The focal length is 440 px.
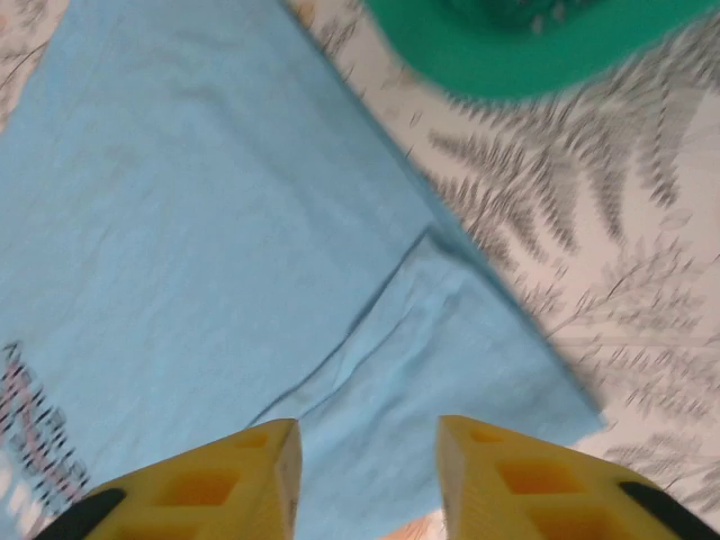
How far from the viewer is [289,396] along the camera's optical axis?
0.24m

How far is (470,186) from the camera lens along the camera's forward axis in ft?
0.65

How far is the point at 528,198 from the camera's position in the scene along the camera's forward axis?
190 millimetres

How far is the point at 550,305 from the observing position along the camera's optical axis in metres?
0.19

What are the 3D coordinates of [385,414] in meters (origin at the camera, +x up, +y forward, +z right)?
(-0.073, 0.221, 0.011)

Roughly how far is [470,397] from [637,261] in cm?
9.2

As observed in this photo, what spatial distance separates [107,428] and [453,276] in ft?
0.82

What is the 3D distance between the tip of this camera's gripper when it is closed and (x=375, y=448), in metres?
0.14

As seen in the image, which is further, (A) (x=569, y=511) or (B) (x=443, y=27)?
(B) (x=443, y=27)

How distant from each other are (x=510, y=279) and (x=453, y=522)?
13.2 centimetres

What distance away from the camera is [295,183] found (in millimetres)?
228

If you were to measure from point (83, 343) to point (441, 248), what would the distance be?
247mm

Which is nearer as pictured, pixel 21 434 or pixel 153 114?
pixel 153 114

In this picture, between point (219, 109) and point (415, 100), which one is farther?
point (219, 109)

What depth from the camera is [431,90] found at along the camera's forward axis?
20.1 centimetres

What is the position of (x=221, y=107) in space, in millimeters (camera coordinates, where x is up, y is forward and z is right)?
(89, 241, -78)

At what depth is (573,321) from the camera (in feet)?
0.62

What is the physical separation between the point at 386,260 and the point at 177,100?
0.507ft

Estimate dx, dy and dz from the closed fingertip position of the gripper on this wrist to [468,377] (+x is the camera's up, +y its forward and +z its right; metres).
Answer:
(-0.015, 0.111, 0.048)

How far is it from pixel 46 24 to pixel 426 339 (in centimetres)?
31.2

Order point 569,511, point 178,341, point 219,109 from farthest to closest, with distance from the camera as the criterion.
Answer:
point 178,341 → point 219,109 → point 569,511

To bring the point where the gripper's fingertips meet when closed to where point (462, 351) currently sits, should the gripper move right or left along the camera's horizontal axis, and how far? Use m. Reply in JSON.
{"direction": "right", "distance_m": 0.045}

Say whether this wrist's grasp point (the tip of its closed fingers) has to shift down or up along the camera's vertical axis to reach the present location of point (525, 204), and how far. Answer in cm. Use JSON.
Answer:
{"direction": "up", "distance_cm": 6.4}

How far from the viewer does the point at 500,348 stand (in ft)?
0.65

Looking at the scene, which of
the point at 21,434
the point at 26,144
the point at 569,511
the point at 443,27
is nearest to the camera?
the point at 569,511

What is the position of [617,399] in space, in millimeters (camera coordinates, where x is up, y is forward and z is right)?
(-55, 184, 107)

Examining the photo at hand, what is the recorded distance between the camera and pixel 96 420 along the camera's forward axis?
0.960 feet
